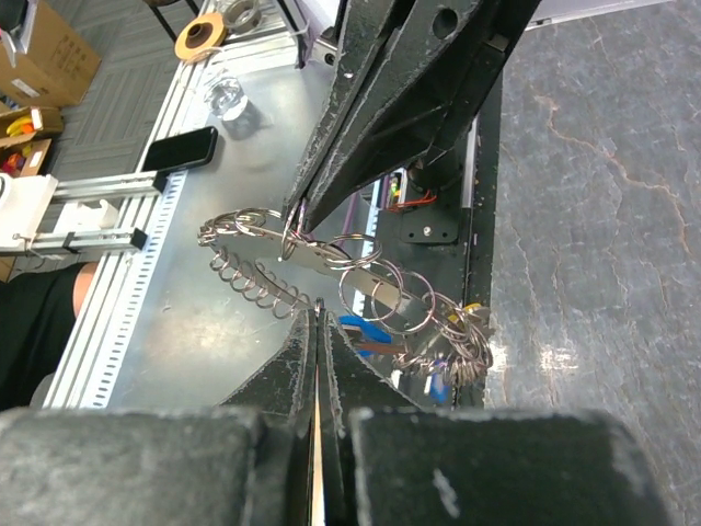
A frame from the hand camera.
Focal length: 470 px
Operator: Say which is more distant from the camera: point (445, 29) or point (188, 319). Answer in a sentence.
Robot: Of point (445, 29) and point (188, 319), the camera is farther from point (188, 319).
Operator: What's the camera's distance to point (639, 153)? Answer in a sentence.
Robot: Point (639, 153) has a depth from the camera of 21.3 in.
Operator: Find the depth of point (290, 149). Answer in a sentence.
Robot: Seen from the camera, point (290, 149) lies at a depth of 28.5 in.
